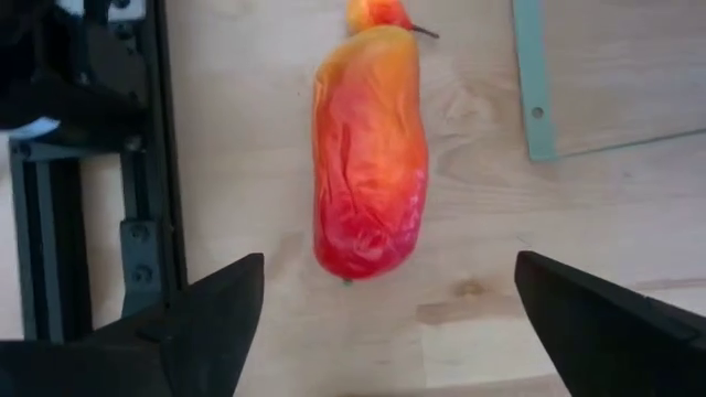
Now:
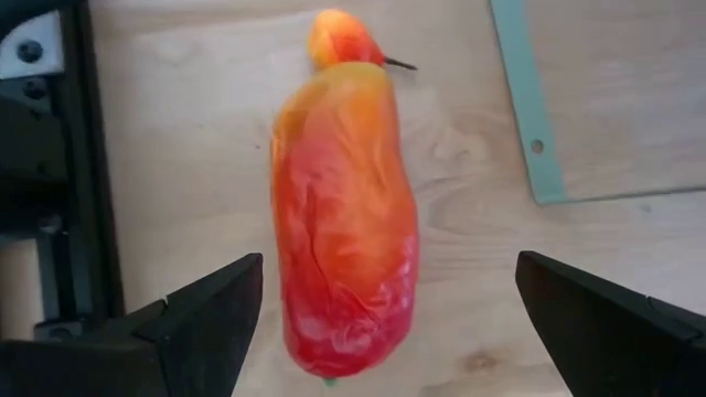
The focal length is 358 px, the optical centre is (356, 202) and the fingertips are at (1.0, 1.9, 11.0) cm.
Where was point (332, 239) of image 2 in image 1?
[360, 167]
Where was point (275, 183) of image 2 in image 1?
[316, 119]
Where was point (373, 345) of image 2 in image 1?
[384, 255]
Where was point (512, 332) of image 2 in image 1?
[499, 267]
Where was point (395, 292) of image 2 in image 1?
[406, 214]
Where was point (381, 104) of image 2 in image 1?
[407, 62]
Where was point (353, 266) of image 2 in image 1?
[375, 190]
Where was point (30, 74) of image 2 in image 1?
[120, 18]
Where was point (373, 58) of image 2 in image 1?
[403, 24]
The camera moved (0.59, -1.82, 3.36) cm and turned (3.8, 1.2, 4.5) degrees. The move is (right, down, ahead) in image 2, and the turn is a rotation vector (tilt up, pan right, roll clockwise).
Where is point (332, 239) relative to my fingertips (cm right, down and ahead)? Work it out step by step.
Same point in image 1: (360, 167)
Lens distortion: small
Corrected for the turn = (360, 167) rotated by (-3.8, -1.2, -4.5) degrees = (351, 191)
Parallax in y = 191 − 239 = -48 px
Pixels from centre = 191 − 202 = -11 px
Depth = (focal length × move down − pixels from centre × move ahead) / parallax = (358 × (-1.82) − (-11) × 3.36) / (-48) = (-651.56 − (-36.96)) / (-48) = -614.6 / (-48) = 12.8 cm
Right of the camera = (x − centre x) × depth / focal length = (332 − 356) × 12.8 / 358 = -0.9 cm
Down from the camera = (y − centre y) × depth / focal length = (239 − 202) × 12.8 / 358 = 1.3 cm
Offset = (right, down, depth) − fingertips = (-0.9, 1.3, 12.8) − (1.0, 1.9, 11.0) = (-1.9, -0.6, 1.8) cm
Between the fingers? no
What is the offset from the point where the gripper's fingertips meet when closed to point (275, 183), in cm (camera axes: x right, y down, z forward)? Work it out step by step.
Same point in image 1: (316, 119)
Lens distortion: small
Corrected for the turn = (316, 119) rotated by (-3.8, -1.2, -4.5) degrees = (304, 147)
Parallax in y = 147 − 183 = -36 px
Pixels from centre = 147 − 202 = -55 px
Depth = (focal length × move down − pixels from centre × move ahead) / parallax = (358 × (-1.82) − (-55) × 3.36) / (-36) = (-651.56 − (-184.8)) / (-36) = -466.76 / (-36) = 13.0 cm
Right of the camera = (x − centre x) × depth / focal length = (275 − 356) × 13.0 / 358 = -2.9 cm
Down from the camera = (y − centre y) × depth / focal length = (183 − 202) × 13.0 / 358 = -0.7 cm
Offset = (right, down, depth) − fingertips = (-2.9, -0.7, 13.0) − (1.0, 1.9, 11.0) = (-3.9, -2.6, 2.0) cm
Between the fingers? no
